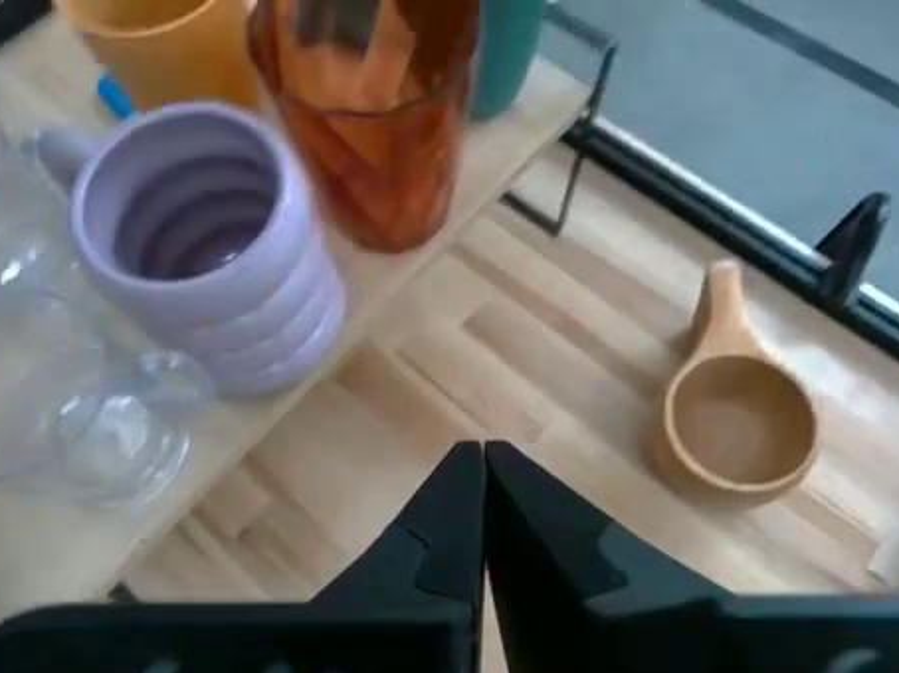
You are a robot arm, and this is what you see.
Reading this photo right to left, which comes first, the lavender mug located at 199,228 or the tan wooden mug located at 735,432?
the tan wooden mug
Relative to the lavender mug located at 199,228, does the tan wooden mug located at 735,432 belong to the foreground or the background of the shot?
the background
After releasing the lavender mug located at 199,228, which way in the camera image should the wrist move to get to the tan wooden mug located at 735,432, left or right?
right
